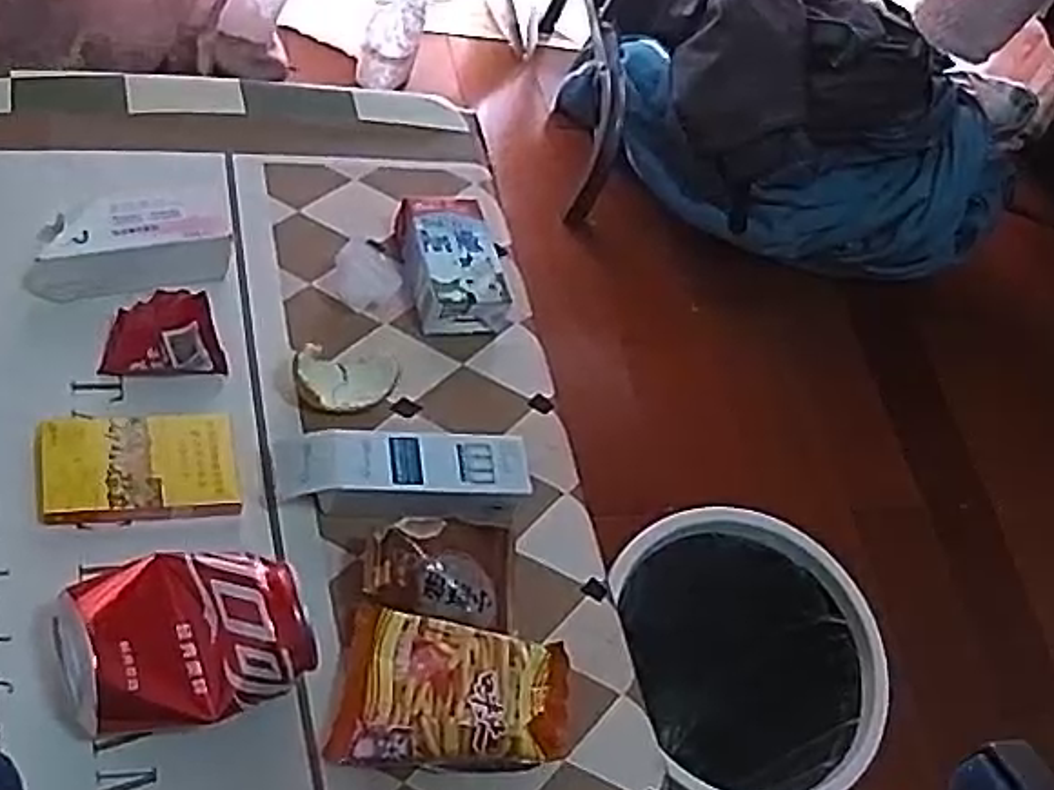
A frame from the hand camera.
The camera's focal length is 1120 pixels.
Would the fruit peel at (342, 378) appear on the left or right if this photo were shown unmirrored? left
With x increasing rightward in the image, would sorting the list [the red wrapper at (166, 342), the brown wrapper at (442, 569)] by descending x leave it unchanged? no
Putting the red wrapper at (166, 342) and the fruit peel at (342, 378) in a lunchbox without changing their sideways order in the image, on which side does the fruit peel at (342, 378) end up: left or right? right
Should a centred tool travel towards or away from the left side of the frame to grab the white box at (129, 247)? towards
